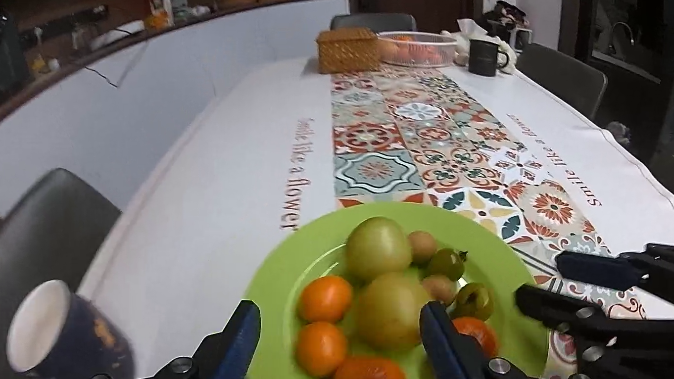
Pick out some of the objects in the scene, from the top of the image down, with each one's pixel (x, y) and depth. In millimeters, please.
1. gray chair: [377, 22]; 1046 mm
2. clear plastic fruit basket: [414, 49]; 701 mm
3. brown wicker basket: [343, 50]; 674 mm
4. black mug: [483, 55]; 650 mm
5. gray chair: [582, 86]; 524 mm

